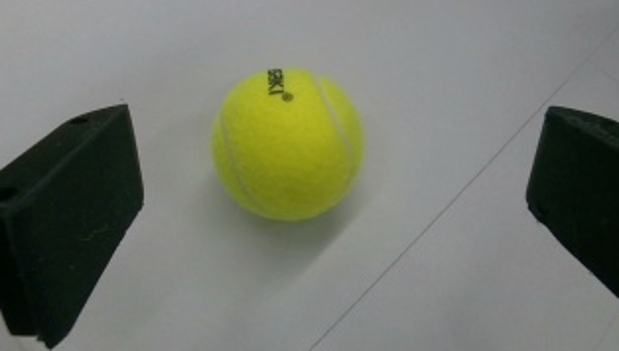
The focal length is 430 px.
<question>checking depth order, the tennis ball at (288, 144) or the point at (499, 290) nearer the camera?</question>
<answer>tennis ball at (288, 144)</answer>
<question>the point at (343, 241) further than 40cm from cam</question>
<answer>No</answer>
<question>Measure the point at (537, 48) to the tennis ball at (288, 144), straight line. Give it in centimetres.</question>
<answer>21.5</answer>
